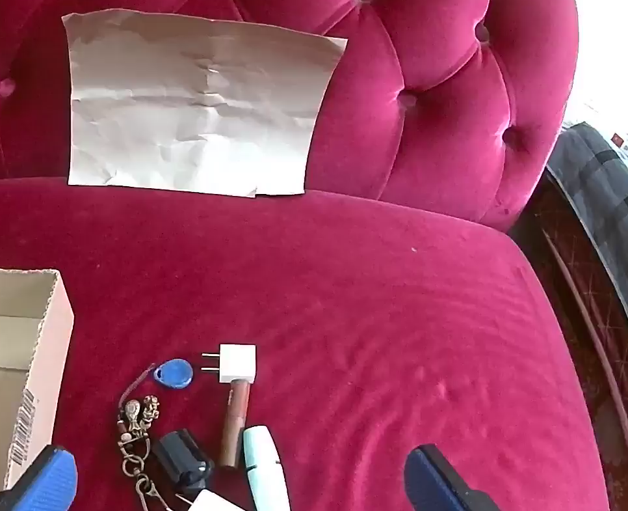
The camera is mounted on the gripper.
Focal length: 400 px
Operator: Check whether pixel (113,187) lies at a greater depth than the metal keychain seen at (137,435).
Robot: Yes
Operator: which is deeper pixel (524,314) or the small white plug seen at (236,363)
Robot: It's pixel (524,314).
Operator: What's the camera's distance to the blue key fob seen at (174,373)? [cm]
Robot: I'd estimate 30.9 cm.
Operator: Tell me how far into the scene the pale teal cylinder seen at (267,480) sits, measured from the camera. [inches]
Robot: About 10.0 in.
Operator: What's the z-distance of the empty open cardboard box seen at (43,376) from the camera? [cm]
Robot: About 22.6 cm from the camera.
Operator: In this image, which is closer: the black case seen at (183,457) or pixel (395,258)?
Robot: The black case seen at (183,457) sits closer.
